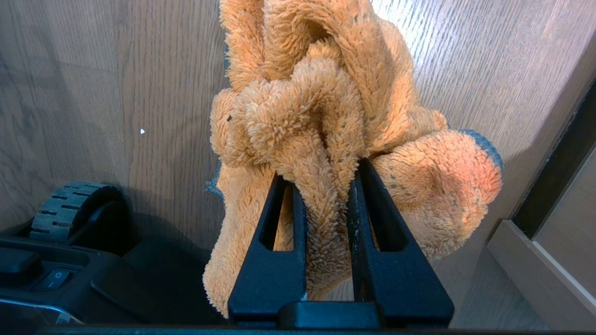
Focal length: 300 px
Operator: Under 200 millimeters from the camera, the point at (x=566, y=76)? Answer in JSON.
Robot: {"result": false}
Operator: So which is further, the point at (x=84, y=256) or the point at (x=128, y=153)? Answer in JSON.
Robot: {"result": "point at (x=128, y=153)"}
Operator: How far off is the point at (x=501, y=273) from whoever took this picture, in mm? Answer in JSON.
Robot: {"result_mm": 443}
